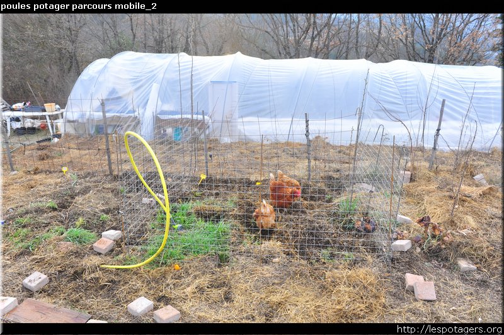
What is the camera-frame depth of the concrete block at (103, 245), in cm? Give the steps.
Edge pixels: (92, 245), (114, 245)
Real span across the view: about 25.1 cm
Apparent span = 114 - 92 = 22 px
Focal length: about 310 px
Distance from the camera = focal length * real span / apparent span = 310 * 25.1 / 22 = 353.7 cm
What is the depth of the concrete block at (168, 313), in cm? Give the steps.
Edge pixels: (153, 315), (181, 314)
Real span across the view: about 23.5 cm
Apparent span = sqrt((181 - 153)^2 + (315 - 314)^2) = 28 px
Distance from the camera = focal length * real span / apparent span = 310 * 23.5 / 28 = 260.2 cm
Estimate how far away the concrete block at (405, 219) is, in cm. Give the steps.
Edge pixels: (396, 217), (413, 222)
Real span across the view: about 23.9 cm
Apparent span = sqrt((413 - 396)^2 + (222 - 217)^2) = 18 px
Distance from the camera = focal length * real span / apparent span = 310 * 23.9 / 18 = 411.6 cm
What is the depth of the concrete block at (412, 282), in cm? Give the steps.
Edge pixels: (404, 280), (424, 280)
Real span across the view: about 19.6 cm
Apparent span = 424 - 404 = 20 px
Distance from the camera = focal length * real span / apparent span = 310 * 19.6 / 20 = 303.8 cm
